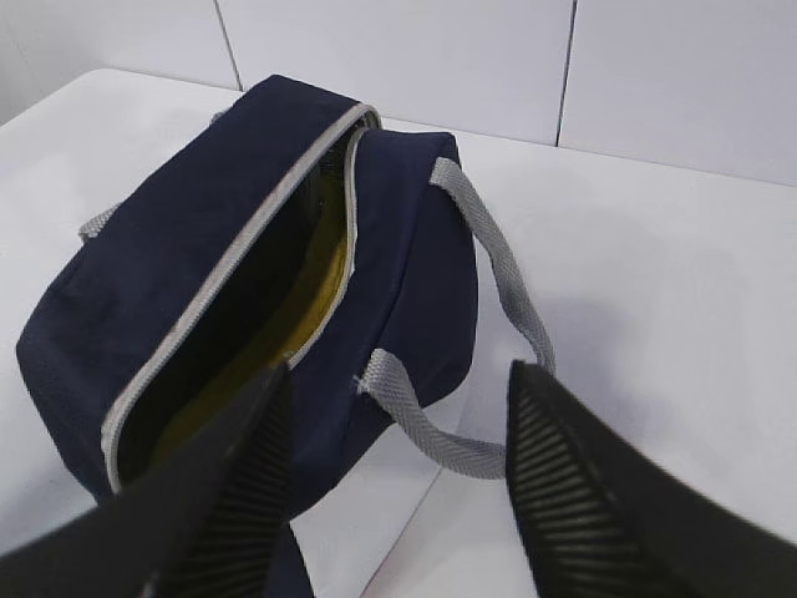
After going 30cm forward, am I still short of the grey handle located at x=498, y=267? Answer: no
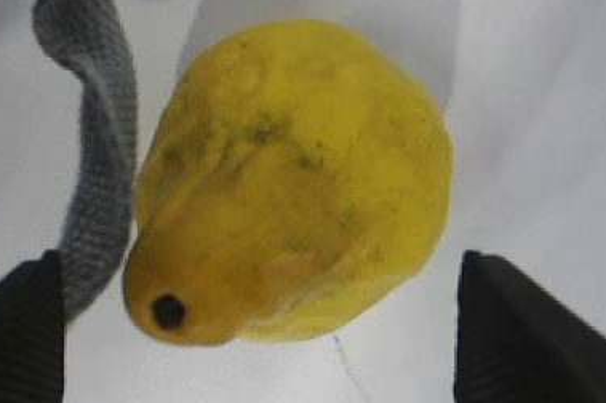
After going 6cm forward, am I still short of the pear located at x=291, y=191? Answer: no
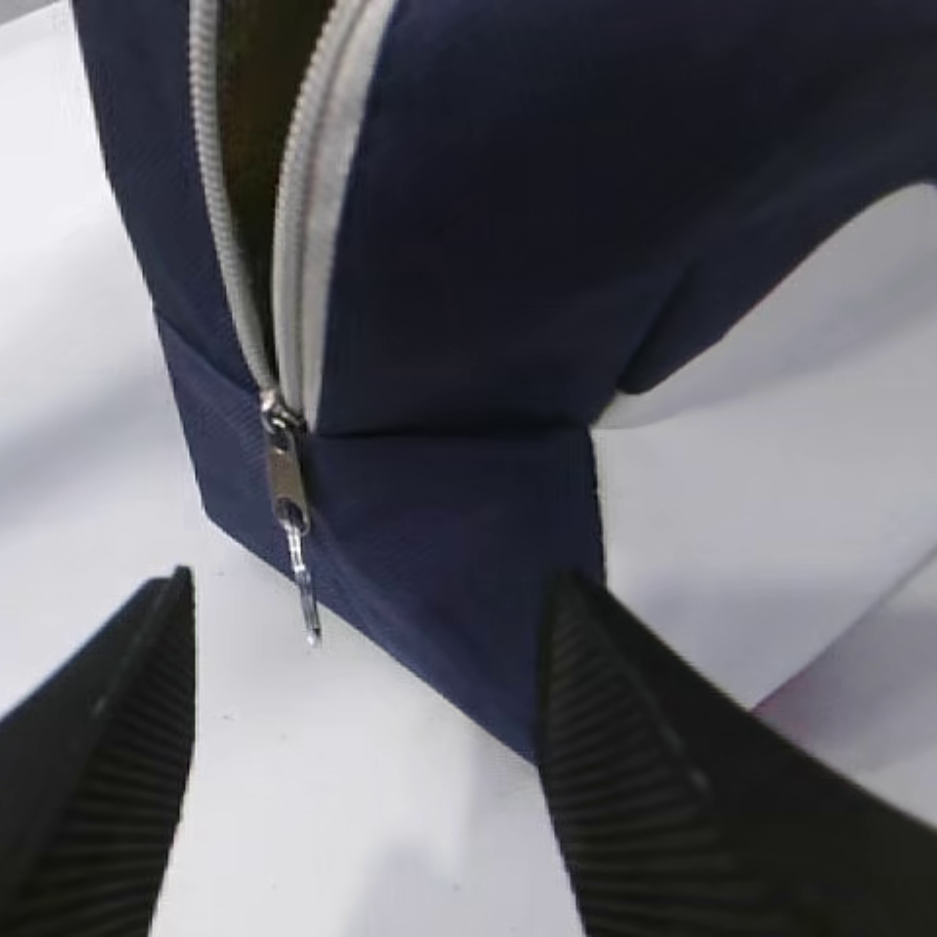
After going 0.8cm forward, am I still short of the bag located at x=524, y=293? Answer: yes
